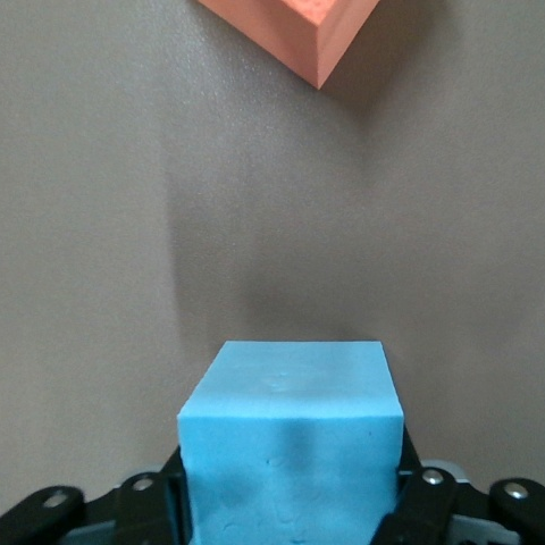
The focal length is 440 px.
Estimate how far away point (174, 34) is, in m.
0.151
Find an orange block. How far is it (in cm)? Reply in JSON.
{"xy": [307, 34], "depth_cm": 10.6}
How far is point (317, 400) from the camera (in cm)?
12.0
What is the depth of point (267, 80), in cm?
15.4
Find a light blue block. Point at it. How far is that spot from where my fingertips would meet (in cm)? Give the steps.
Where the fingertips would meet: at (299, 434), depth ≈ 16.4 cm
Light blue block: at (292, 426), depth ≈ 11.4 cm
Ahead = object depth - fingertip depth = 11.4 - 16.4 = -5.0 cm
Right of the fingertips ≈ 0.1 cm
Down from the fingertips ≈ -2.0 cm
Straight-line distance = √(ahead² + right² + down²) = √((-5.0)² + 0.1² + (-2.0)²) = 5.4 cm
